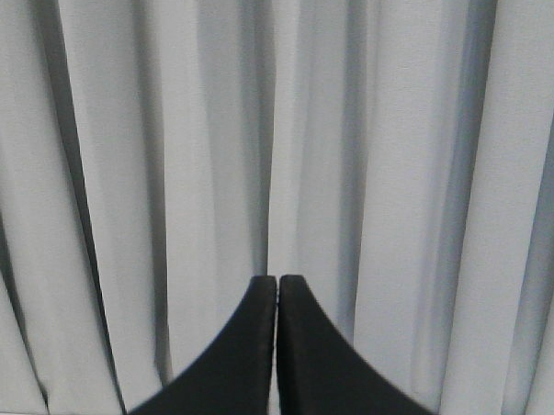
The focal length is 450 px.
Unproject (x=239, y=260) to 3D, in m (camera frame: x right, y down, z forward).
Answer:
(-0.047, 0.066, 0.563)

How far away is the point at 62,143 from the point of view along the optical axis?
54.3 centimetres

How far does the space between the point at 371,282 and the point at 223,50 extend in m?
0.317

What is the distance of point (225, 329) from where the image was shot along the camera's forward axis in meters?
0.085

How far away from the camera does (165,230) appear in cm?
58.4

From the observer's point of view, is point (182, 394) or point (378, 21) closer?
point (182, 394)

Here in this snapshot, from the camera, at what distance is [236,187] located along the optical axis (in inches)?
20.54

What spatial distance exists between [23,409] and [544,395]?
2.444 ft

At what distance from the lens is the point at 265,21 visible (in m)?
0.475

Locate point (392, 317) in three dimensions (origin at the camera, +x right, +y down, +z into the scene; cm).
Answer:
(14.4, 13.6, 56.7)

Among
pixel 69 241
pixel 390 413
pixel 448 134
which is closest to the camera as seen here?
pixel 390 413

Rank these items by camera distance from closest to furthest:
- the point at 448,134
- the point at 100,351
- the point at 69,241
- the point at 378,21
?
the point at 378,21, the point at 448,134, the point at 69,241, the point at 100,351

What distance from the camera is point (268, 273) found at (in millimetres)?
564

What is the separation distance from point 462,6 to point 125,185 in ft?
1.331

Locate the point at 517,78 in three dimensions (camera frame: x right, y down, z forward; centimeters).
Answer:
(24.1, -12.9, 45.5)

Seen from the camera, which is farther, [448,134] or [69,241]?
[69,241]

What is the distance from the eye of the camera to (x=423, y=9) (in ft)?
1.428

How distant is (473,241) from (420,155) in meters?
0.131

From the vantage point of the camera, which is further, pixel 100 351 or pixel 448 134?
pixel 100 351

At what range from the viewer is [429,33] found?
44.1 centimetres

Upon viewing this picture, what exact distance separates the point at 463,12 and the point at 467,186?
19.2cm

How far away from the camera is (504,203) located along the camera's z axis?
0.504 meters

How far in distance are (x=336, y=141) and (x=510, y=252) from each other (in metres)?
0.236
